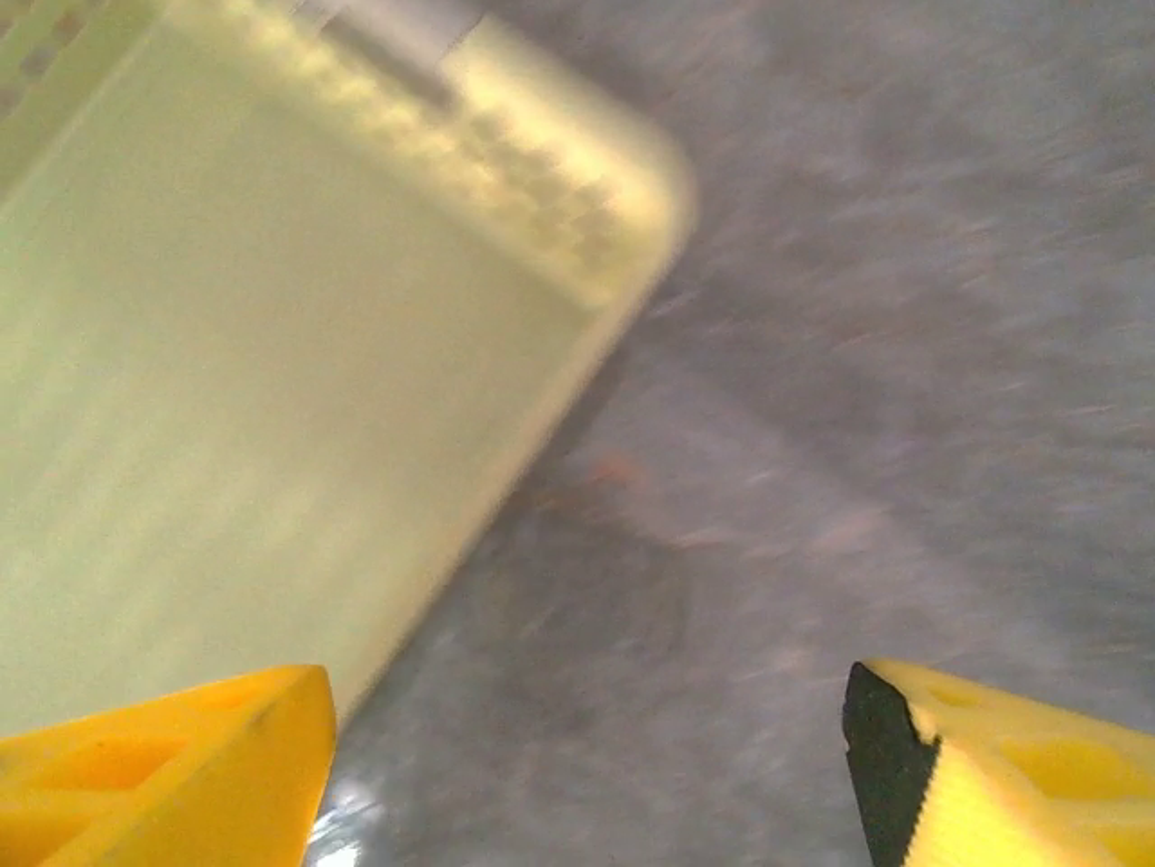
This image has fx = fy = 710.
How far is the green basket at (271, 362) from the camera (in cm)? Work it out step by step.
True span ≈ 22.0 cm
Edges: (347, 51), (347, 714)
Span in pixels = 714 − 51 = 663 px
Distance = focal length × true span ÷ span in pixels = 710 × 22.0 ÷ 663 = 23.6 cm
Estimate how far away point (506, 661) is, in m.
0.223
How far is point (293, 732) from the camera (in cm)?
8.8
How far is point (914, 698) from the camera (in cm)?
7.7
